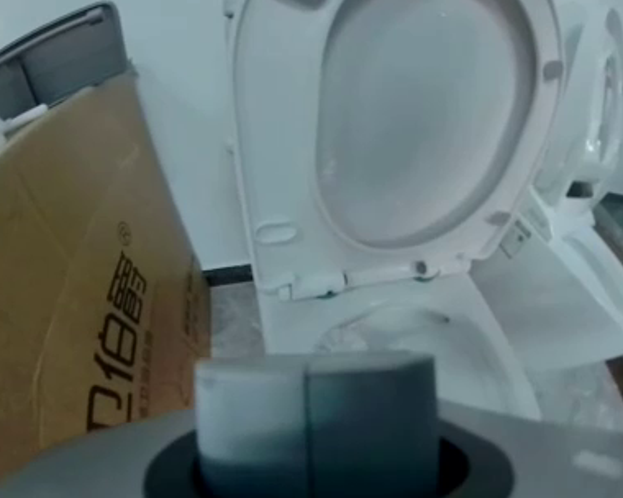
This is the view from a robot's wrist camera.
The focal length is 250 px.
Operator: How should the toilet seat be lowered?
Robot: Hold it by its free edge and lower it slowly so it doesn't slam.
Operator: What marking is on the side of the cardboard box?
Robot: It has large dark Chinese characters printed on it.
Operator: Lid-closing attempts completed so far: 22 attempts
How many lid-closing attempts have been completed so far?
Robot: So far, 22 attempts have been completed.
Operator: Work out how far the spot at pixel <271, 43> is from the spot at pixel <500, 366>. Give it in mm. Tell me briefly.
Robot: Roughly 456mm in a straight line.
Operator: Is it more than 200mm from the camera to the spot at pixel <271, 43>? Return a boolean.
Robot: false
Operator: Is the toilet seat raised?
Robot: Yes, it is raised.
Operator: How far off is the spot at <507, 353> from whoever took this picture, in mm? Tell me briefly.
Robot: I'd estimate 296mm.
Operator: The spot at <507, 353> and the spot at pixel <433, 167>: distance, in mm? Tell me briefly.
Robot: Approximately 300mm.
